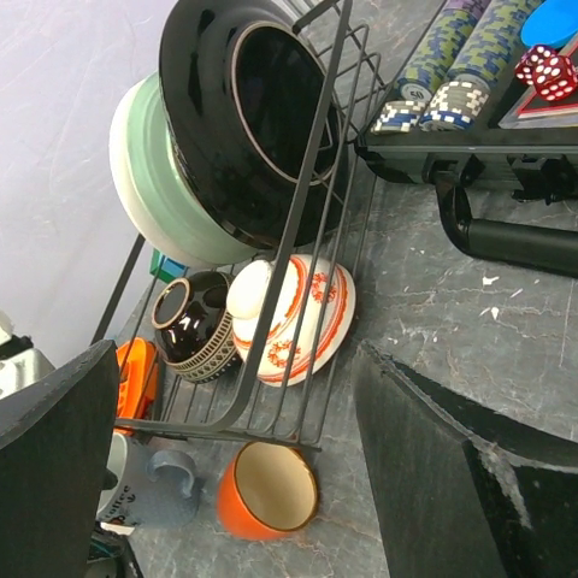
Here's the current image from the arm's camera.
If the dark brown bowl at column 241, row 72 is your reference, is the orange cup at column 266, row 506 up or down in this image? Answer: down
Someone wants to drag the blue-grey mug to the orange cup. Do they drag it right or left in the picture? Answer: right
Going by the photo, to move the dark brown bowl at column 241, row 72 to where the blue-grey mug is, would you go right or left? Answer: left
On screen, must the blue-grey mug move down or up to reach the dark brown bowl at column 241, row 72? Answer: up
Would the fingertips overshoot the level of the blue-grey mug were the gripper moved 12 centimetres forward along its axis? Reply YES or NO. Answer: YES
